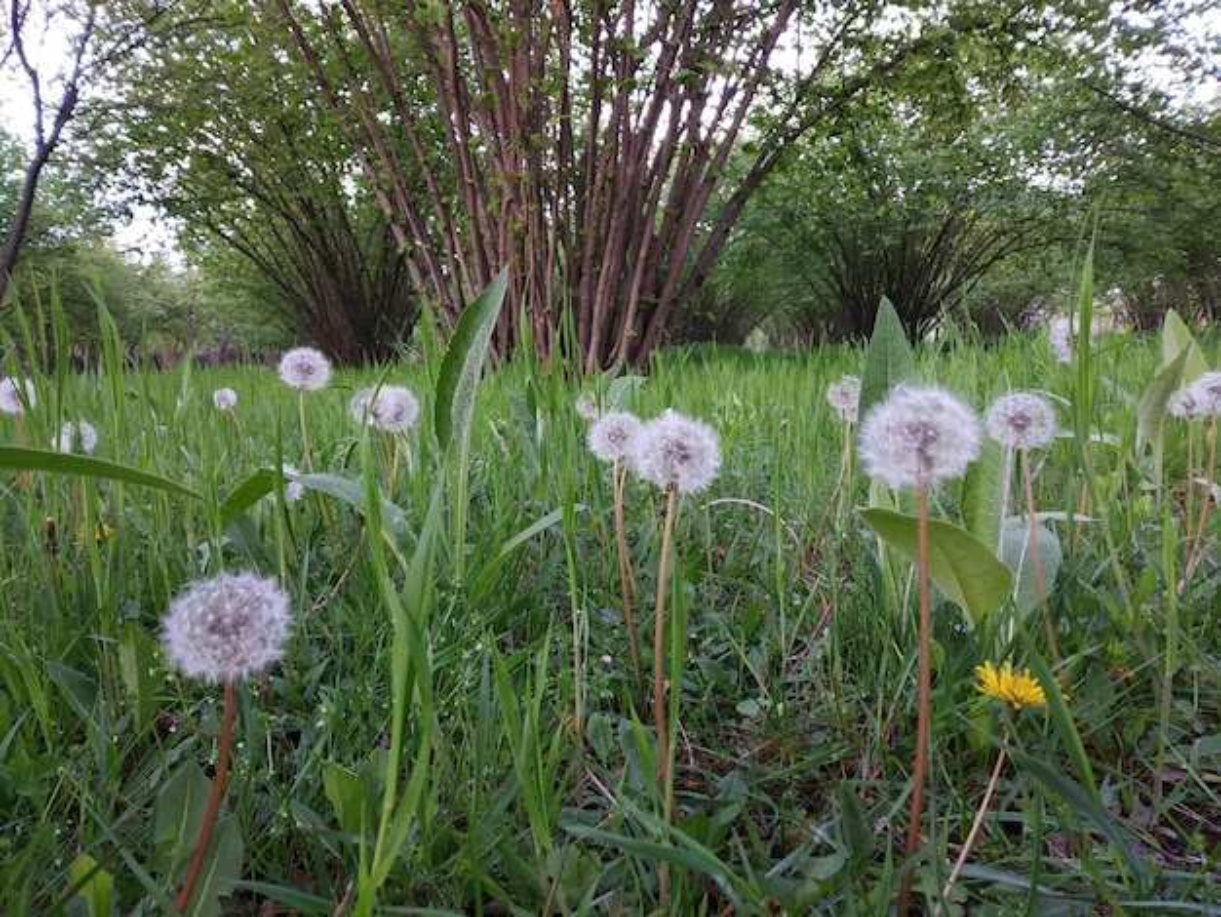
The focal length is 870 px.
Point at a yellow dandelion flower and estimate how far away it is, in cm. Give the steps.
Location: (1009, 685)
Opposite edges: (976, 672), (1046, 699)
Size in the image = sqrt((1046 - 976)^2 + (699 - 672)^2) = 75 px
Physical size: about 3.3 cm
Distance from the camera = focal length * physical size / size in the image = 870 * 3.3 / 75 = 38.3 cm
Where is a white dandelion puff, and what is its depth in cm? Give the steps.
Location: (227, 627)
Opposite edges: (166, 646), (289, 607)
Size in the image = sqrt((289 - 166)^2 + (646 - 607)^2) = 129 px
Physical size: about 4.8 cm
Distance from the camera = focal length * physical size / size in the image = 870 * 4.8 / 129 = 32.4 cm
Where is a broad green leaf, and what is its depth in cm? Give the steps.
Location: (313, 482)
Opposite edges: (233, 490), (402, 512)
Size in the image = sqrt((402 - 233)^2 + (512 - 490)^2) = 170 px
Physical size: about 9.2 cm
Distance from the camera = focal length * physical size / size in the image = 870 * 9.2 / 170 = 47.1 cm
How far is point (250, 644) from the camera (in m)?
0.32
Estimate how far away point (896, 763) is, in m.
0.41
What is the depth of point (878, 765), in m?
0.41
